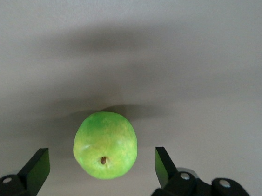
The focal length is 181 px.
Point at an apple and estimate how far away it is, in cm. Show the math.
Position in the image: (105, 144)
Edge pixels: (105, 111), (105, 179)
Size in pixels = 179 - 111 = 68 px
Actual size ~ 8.4 cm
Distance from the camera = focal length * actual size / size in pixels = 181 * 8.4 / 68 = 22.4 cm
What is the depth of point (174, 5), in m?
0.204
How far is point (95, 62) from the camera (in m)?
0.231
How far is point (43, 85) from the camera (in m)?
0.243
